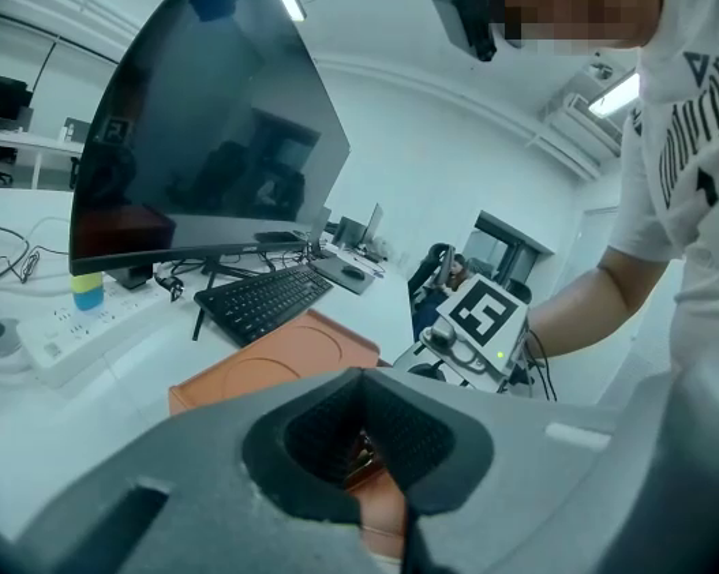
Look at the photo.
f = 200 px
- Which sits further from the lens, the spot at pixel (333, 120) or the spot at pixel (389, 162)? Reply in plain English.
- The spot at pixel (389, 162) lies farther out.
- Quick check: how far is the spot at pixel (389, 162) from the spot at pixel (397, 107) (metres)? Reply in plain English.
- Estimated: 0.82 m.
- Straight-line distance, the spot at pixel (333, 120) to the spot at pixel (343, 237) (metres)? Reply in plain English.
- ~1.14 m
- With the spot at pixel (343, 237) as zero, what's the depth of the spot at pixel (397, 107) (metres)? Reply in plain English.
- By about 0.53 m.
